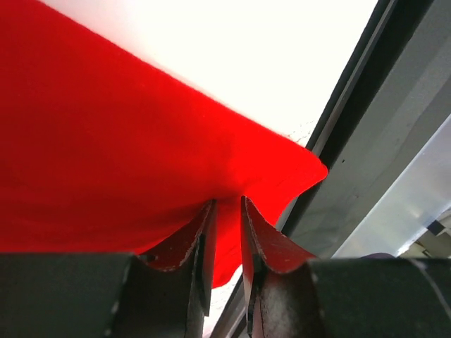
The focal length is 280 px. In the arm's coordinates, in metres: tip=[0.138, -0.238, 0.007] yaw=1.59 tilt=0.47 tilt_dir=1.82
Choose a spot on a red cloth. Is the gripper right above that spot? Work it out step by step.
Red cloth: at (106, 140)
Spot straight below the gripper: (225, 203)
Gap right in the image ≈ -0.045 m
Gap up in the image ≈ 0.059 m
Image right, in the arm's axes = (cos(yaw), sin(yaw)) = (cos(1.59), sin(1.59)) = (-0.019, 1.000)
Image up, in the arm's axes = (-sin(yaw), cos(yaw)) = (-1.000, -0.019)
Move = gap right × image right + gap up × image up = -0.045 × (-0.019, 1.000) + 0.059 × (-1.000, -0.019) = (-0.058, -0.046) m
Target = tip + move = (0.138, -0.238) + (-0.058, -0.046) = (0.080, -0.284) m
Distance to move = √((-0.058)² + (-0.046)²) = 0.074 m
Lined up (within 0.02 m)? 0.074 ≥ 0.02, so no
